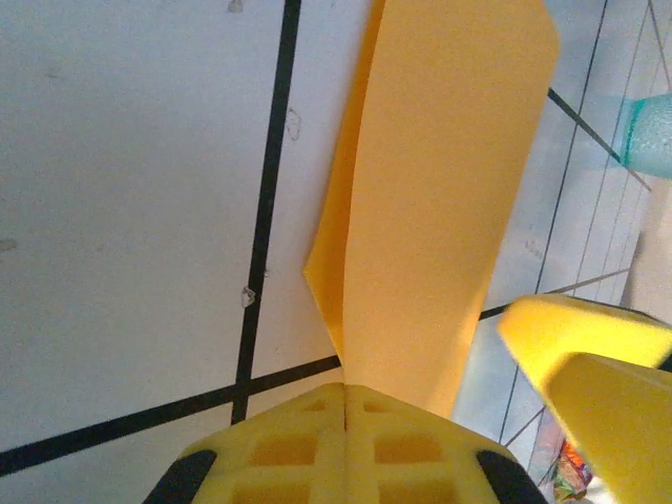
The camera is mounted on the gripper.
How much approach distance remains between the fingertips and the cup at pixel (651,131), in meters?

0.242 m

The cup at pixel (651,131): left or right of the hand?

right

